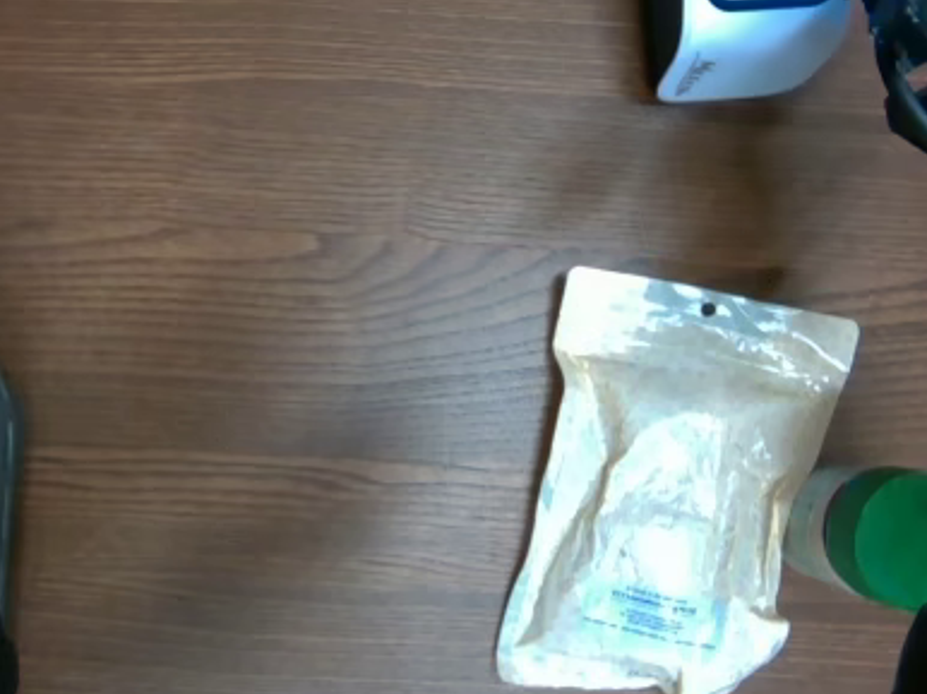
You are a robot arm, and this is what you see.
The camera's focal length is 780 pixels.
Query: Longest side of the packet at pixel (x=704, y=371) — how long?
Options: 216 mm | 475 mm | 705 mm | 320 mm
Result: 216 mm
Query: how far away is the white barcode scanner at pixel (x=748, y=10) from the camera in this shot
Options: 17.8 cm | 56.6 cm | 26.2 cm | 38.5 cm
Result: 38.5 cm
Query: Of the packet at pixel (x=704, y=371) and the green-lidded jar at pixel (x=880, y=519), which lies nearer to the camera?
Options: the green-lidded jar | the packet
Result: the green-lidded jar
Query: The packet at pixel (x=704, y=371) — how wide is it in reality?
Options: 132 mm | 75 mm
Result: 132 mm
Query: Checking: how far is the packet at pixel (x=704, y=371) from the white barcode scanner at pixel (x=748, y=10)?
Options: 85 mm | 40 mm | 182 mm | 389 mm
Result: 182 mm
